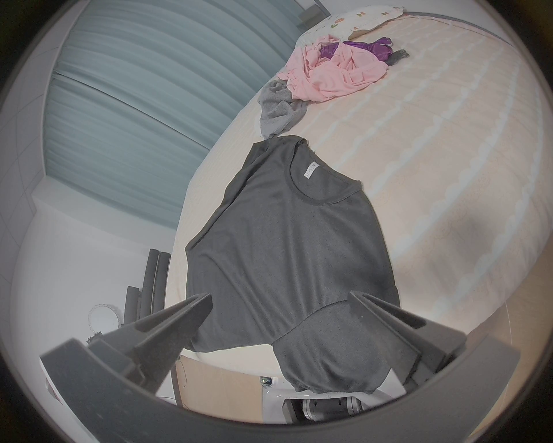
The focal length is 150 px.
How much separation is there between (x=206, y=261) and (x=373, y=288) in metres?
0.439

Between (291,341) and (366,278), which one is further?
(291,341)

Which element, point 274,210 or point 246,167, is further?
point 246,167

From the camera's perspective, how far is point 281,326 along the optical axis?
0.186 metres

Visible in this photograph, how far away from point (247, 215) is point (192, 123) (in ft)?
4.929

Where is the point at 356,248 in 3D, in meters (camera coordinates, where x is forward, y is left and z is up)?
(0.161, -0.094, -0.032)

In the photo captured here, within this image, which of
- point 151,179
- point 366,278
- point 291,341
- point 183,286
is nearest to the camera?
point 366,278

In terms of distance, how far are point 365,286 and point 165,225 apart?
287.3 cm

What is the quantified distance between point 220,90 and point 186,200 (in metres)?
1.046

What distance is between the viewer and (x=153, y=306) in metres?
1.452

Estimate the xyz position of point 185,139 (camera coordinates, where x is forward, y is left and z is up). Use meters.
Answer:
(1.311, 0.959, 0.870)

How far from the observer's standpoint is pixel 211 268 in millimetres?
395

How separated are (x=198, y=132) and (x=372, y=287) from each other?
5.817ft

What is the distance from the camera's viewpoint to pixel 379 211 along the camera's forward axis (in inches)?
6.26

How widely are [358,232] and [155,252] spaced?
262.1 cm

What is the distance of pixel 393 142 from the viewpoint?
0.164m

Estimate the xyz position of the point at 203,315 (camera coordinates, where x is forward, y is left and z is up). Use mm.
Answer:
(78, 45, -58)

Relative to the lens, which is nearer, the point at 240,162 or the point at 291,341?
the point at 291,341

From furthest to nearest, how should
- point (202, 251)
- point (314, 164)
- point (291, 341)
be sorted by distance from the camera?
point (202, 251) → point (314, 164) → point (291, 341)

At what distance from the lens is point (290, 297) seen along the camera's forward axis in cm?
19.7

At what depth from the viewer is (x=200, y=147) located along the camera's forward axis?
142.0cm

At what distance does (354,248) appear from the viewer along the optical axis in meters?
0.163

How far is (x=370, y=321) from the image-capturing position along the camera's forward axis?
6.0 cm
